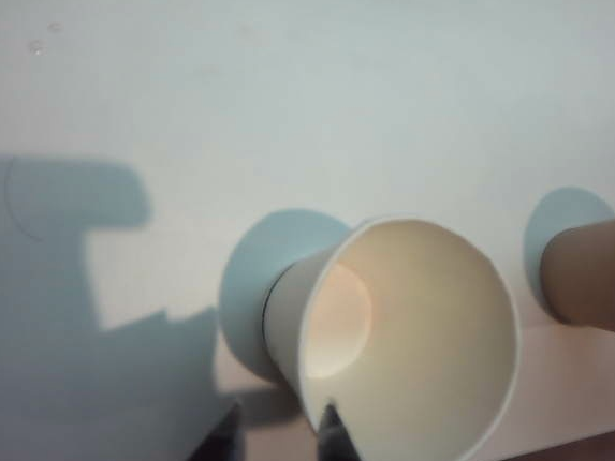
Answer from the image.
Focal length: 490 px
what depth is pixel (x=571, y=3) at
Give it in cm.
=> Its depth is about 28.0 cm.
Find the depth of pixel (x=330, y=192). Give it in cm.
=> Its depth is about 22.4 cm.
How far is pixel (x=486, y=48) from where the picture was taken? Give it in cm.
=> I'd say 25.8 cm.
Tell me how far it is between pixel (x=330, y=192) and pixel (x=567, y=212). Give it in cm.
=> 14.4 cm
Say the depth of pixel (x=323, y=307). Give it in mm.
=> Roughly 219 mm from the viewpoint.
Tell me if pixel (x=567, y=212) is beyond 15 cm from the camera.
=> Yes
